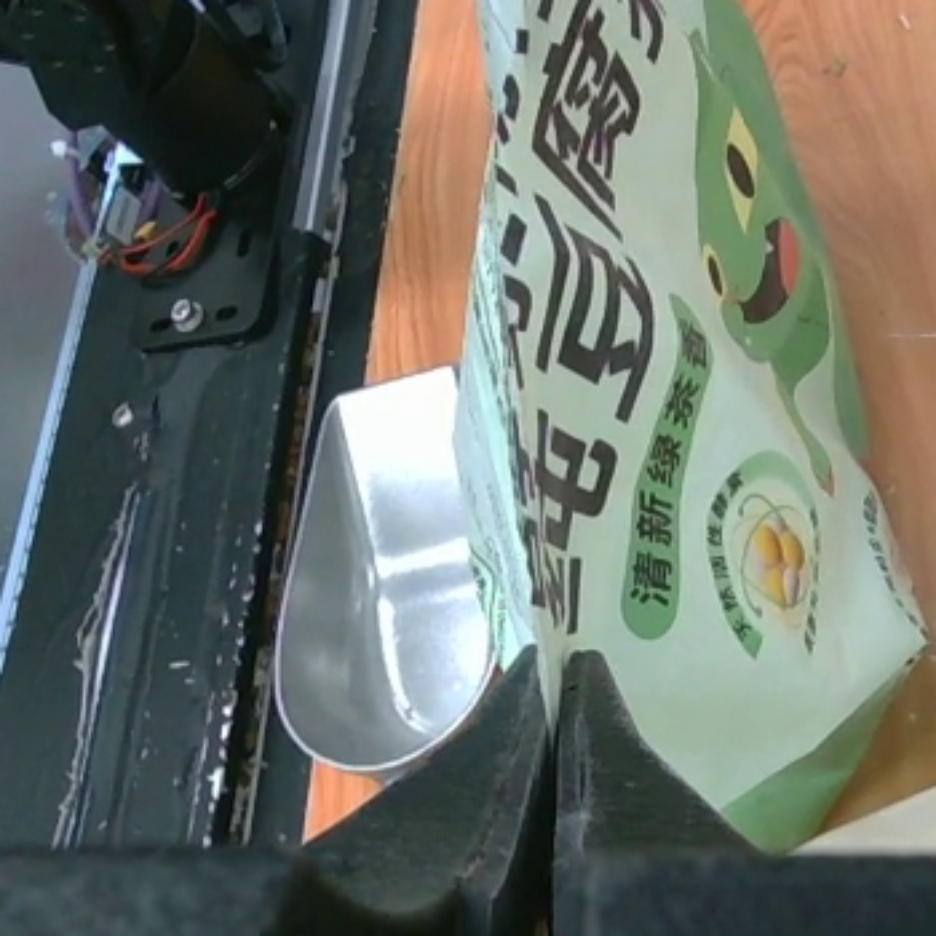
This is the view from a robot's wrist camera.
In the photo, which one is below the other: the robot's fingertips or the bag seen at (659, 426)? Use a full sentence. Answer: In the photo, the robot's fingertips are below the bag seen at (659, 426).
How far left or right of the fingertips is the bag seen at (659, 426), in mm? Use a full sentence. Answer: The left/right displacement of the bag seen at (659, 426) relative to the tool tip is 15 mm to the right.
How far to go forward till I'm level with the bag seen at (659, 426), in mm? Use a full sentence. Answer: Counting only the direction the gripper points, the bag seen at (659, 426) is ahead of the jaw tips by 49 mm.
